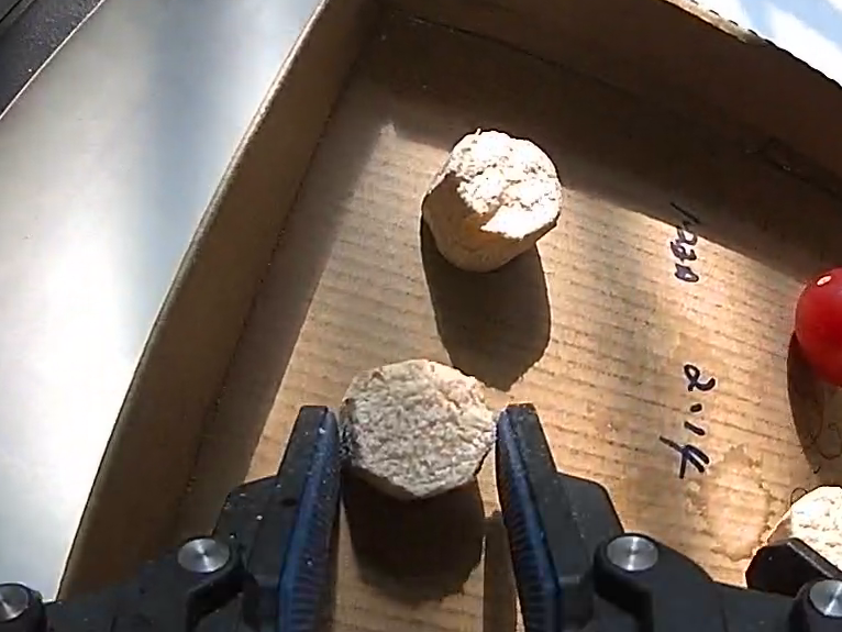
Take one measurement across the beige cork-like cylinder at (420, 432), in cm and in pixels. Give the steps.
True size: about 2.6 cm
Opposite edges: (410, 361), (430, 498)
Size in the image = sqrt((430 - 410)^2 + (498 - 361)^2) = 138 px
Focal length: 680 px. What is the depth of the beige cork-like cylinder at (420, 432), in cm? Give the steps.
Distance = focal length * true size / size in the image = 680 * 2.6 / 138 = 12.8 cm
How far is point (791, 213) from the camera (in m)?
0.186
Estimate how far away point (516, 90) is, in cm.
17.8
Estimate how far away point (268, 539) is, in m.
0.085
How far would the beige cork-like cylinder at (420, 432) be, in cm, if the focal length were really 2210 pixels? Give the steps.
Distance = focal length * true size / size in the image = 2210 * 2.6 / 138 = 41.6 cm
